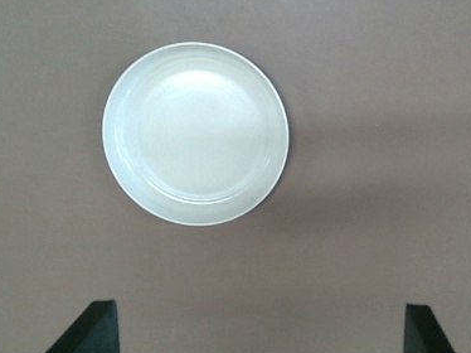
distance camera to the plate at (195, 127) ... 53.5 cm
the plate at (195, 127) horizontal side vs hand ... left
